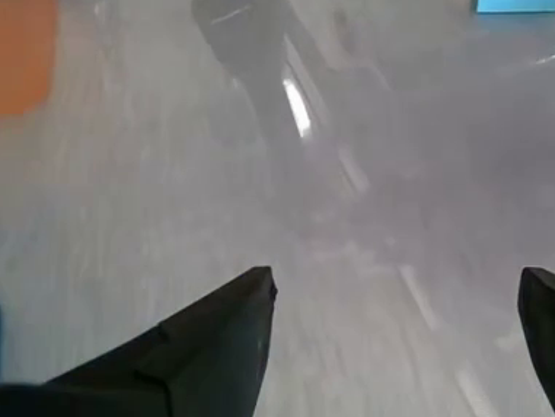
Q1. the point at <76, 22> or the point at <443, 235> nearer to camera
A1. The point at <443, 235>

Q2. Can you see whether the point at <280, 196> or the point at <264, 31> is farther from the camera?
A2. The point at <264, 31>

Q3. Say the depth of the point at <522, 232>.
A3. 8.5 inches

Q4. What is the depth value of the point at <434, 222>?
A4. 9.0 inches

